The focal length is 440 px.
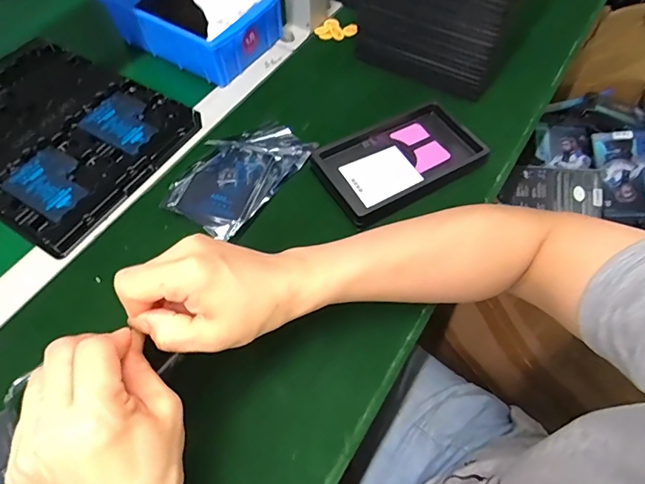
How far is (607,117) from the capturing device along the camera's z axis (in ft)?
2.615

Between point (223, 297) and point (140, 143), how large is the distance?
11.41 inches

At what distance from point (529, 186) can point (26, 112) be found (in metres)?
0.727

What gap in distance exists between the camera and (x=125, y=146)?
473 millimetres

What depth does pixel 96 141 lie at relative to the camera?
1.562ft

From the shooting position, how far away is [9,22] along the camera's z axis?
2.280 feet

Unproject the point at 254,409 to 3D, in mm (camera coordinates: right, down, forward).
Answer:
(-52, 127, 330)

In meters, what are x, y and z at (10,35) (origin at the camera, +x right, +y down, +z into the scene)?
(-0.506, -0.334, 0.699)

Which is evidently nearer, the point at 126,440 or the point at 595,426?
the point at 126,440

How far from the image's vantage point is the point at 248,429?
0.325m

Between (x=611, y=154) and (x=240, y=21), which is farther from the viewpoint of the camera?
(x=611, y=154)

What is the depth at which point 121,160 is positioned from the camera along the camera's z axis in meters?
0.462

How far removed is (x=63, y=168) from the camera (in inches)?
18.01

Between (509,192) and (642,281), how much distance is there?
49.5 cm

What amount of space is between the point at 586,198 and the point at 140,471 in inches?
29.45

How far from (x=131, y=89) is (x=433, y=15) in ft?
1.176

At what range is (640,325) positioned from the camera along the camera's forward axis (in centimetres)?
25.5

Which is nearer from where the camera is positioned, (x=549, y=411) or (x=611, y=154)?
(x=549, y=411)

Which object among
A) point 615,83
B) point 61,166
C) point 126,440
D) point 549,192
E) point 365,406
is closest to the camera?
point 126,440

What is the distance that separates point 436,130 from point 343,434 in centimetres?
33.6

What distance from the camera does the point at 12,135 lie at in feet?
1.559

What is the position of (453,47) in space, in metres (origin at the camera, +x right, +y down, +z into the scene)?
(0.142, -0.210, 0.473)

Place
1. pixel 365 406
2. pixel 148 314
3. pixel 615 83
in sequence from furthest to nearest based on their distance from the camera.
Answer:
1. pixel 615 83
2. pixel 365 406
3. pixel 148 314
